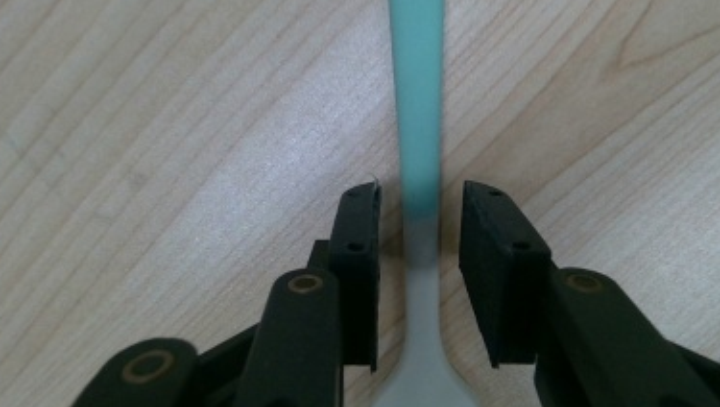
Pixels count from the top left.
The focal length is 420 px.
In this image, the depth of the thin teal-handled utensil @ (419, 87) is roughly 108 millimetres.
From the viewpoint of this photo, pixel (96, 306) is 131 millimetres away.
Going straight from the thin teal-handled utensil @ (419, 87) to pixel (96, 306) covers 116 millimetres.
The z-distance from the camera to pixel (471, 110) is 109 millimetres.
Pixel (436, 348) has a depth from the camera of 109 millimetres.
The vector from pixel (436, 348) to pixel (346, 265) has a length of 51 millimetres.
